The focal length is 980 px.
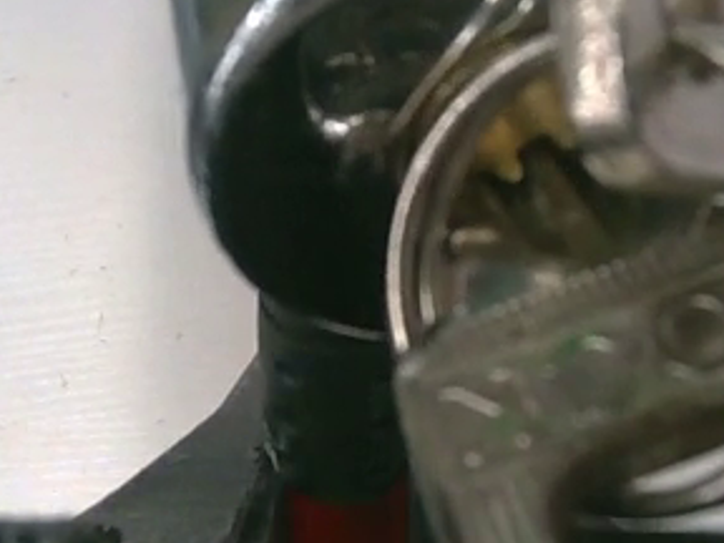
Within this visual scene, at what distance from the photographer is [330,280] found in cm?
8.1

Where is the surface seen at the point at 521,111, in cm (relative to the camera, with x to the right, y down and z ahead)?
(1.1, -1.1, 6.9)

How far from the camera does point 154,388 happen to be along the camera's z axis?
287mm

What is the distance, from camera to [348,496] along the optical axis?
9.7 cm

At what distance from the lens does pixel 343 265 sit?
80 millimetres

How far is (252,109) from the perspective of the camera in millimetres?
72

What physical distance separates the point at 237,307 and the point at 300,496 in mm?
200

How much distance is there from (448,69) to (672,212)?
0.02 metres

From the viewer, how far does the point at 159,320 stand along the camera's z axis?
0.969ft

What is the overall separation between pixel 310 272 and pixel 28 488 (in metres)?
0.23

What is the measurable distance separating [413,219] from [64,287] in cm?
25.0

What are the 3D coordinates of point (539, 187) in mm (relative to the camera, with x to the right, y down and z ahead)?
(13, -6, 69)

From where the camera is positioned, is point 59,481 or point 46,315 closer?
point 59,481

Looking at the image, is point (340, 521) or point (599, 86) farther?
point (340, 521)

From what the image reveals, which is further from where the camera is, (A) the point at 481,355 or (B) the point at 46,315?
(B) the point at 46,315

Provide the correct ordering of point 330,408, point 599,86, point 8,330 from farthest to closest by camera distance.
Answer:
1. point 8,330
2. point 330,408
3. point 599,86

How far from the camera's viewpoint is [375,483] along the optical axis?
0.316 feet

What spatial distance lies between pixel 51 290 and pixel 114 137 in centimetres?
5.6

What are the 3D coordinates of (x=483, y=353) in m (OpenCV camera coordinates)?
(0.008, 0.005, 0.065)

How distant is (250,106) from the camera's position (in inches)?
2.81

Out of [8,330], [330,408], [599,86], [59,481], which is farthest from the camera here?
[8,330]

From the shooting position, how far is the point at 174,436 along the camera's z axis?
28.0 centimetres
